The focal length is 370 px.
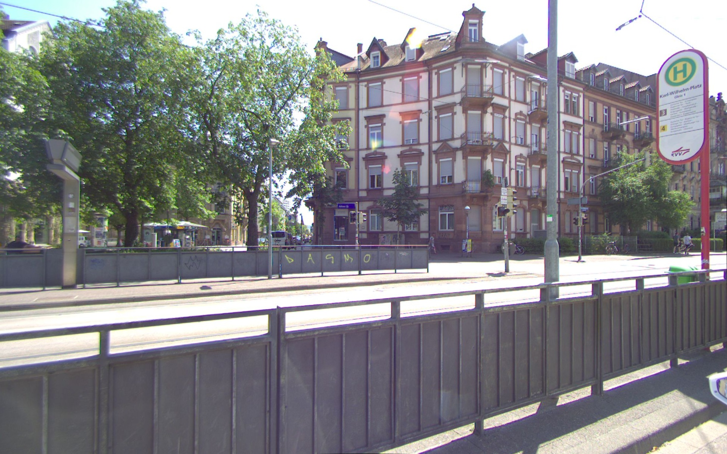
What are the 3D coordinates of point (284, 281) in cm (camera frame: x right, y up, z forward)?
(-219, -135, 1006)

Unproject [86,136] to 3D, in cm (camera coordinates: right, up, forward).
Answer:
(-1190, 383, 1583)

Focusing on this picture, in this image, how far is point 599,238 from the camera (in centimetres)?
3092

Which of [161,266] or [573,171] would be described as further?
[573,171]

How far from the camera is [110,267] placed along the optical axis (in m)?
9.56

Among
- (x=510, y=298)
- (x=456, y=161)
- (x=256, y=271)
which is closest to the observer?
(x=510, y=298)

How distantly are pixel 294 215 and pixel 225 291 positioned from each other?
76.4 feet

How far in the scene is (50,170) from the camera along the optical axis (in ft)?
26.9

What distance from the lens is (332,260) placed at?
12728mm

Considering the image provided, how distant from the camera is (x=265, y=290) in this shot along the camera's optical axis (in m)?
9.39

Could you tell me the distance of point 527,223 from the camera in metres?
33.1

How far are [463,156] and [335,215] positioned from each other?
641 inches

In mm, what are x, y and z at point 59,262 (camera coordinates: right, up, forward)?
(-7453, -775, 9058)

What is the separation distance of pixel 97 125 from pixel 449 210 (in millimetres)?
23860

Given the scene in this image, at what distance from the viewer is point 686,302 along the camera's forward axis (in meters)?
4.19

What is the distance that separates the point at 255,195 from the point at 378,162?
50.5ft

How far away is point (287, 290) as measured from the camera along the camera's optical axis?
31.4ft

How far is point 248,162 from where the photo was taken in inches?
819

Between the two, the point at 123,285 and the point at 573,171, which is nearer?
the point at 123,285

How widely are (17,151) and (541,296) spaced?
19.0 metres

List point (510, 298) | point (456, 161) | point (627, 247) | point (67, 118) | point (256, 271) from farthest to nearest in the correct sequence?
point (627, 247) → point (456, 161) → point (67, 118) → point (256, 271) → point (510, 298)

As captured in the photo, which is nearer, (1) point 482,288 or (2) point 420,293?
(2) point 420,293

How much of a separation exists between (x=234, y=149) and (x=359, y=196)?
1691 cm
